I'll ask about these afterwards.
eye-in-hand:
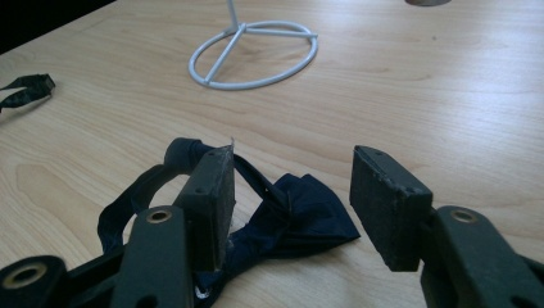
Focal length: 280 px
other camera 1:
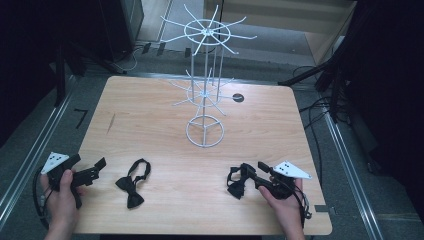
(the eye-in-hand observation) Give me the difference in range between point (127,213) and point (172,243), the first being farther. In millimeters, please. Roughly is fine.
62 millimeters

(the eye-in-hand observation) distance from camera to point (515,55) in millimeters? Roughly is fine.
223 millimeters

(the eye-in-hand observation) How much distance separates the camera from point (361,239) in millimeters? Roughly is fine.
142 millimeters

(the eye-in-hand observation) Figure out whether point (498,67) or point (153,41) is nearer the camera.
Point (498,67)

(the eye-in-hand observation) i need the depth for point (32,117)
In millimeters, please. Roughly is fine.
283 millimeters

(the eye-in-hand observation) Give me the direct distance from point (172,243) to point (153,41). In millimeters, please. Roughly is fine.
374 millimeters

